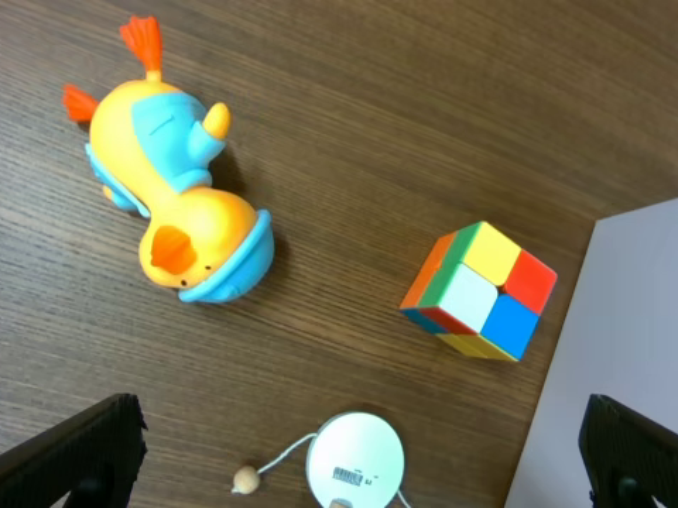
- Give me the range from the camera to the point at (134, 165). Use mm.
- 191 millimetres
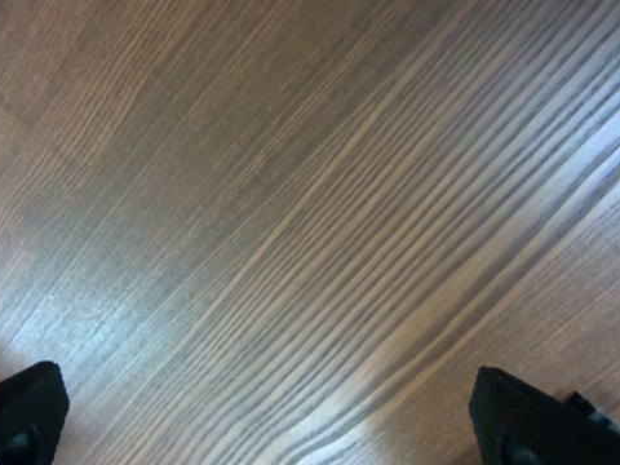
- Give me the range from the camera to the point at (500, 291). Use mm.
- 285 millimetres
